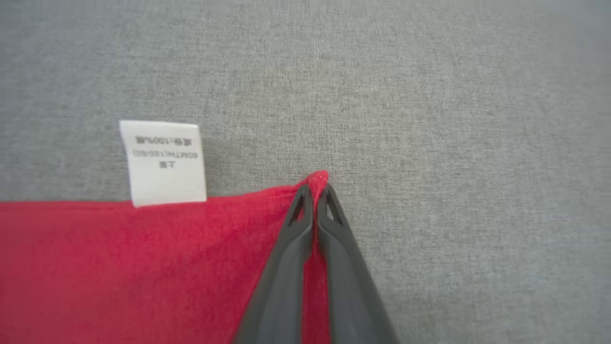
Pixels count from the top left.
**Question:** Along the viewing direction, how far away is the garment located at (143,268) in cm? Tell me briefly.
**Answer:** Maybe 8.5 centimetres.

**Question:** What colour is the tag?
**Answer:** The tag is white.

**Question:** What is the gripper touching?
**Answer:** the corner of some fabric

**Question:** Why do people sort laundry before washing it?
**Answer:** Sorting helps stop dark or bright dyes from staining lighter clothes.

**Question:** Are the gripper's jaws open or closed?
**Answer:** closed at the tips

